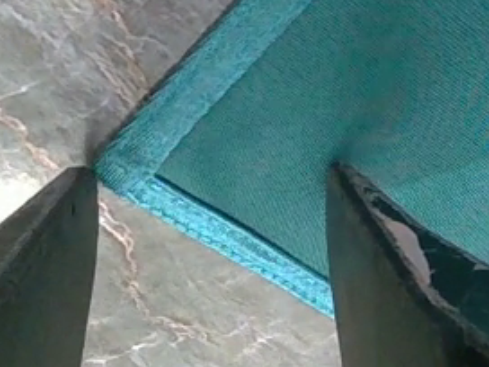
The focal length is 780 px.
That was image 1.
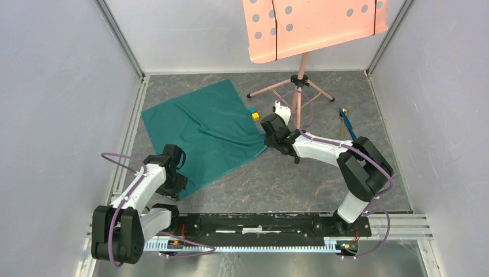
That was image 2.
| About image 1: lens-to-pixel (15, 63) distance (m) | 0.135 |
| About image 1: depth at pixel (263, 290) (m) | 0.177 |
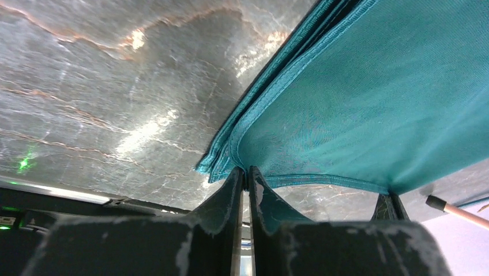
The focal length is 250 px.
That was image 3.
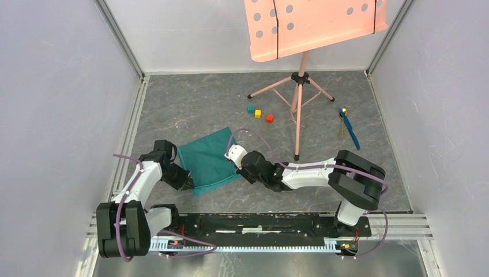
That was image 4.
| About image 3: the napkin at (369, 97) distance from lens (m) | 0.142 |
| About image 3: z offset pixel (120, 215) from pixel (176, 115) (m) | 0.072 |
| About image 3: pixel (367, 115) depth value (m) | 0.156 |
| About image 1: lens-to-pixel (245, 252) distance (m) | 0.166 |
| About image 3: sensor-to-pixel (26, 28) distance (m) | 0.075 |
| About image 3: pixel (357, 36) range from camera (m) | 0.106 |
